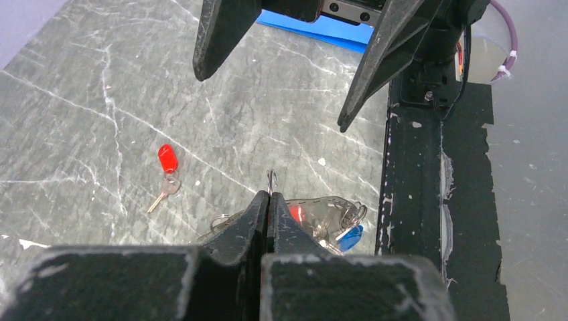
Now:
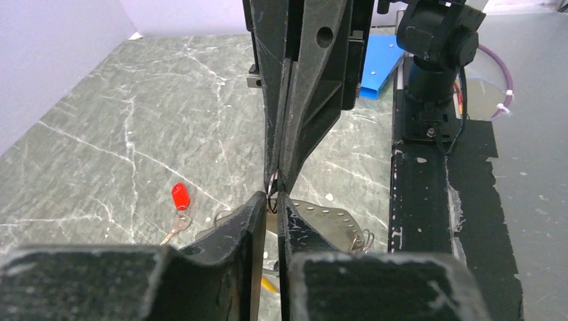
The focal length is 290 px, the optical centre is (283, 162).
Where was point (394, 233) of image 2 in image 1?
[385, 200]
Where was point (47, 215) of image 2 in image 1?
[27, 177]
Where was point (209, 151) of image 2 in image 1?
[196, 110]
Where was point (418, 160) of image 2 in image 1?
[413, 124]
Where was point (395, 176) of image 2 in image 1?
[389, 141]
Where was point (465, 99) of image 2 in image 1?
[467, 61]
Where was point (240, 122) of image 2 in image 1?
[228, 78]
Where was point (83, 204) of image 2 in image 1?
[64, 166]
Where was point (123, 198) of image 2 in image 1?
[107, 160]
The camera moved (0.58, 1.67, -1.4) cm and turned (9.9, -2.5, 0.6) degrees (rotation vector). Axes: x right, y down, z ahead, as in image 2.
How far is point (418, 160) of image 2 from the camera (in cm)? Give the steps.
In image 1: (413, 124)
Lens distortion: small
Without the rotation = (413, 124) rotated by (-9.9, 2.5, -0.6) degrees = (427, 173)
Shift in y = 173 − 160 = 13 px
Pixels from centre = 173 − 162 = 11 px
Depth = (focal length × move down − pixels from centre × move ahead) / shift = (290 × 1.67 − 11 × (-1.4)) / 13 = (484.3 − (-15.4)) / 13 = 499.7 / 13 = 38.4 cm
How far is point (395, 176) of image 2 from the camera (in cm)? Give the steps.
In image 1: (389, 141)
Lens distortion: small
Without the rotation = (389, 141) rotated by (-9.9, 2.5, -0.6) degrees = (404, 190)
Shift in y = 190 − 176 = 14 px
Pixels from centre = 190 − 162 = 28 px
Depth = (focal length × move down − pixels from centre × move ahead) / shift = (290 × 1.67 − 28 × (-1.4)) / 14 = (484.3 − (-39.2)) / 14 = 523.5 / 14 = 37.4 cm
